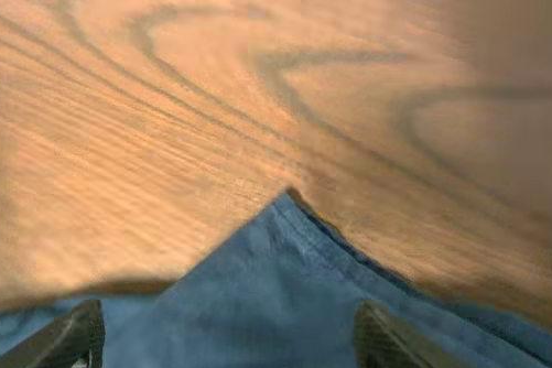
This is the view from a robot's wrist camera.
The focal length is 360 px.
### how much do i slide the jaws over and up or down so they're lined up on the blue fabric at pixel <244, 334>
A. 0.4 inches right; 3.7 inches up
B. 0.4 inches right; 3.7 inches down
B. 0.4 inches right; 3.7 inches down

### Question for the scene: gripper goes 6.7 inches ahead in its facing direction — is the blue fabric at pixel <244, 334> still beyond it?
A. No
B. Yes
A. No

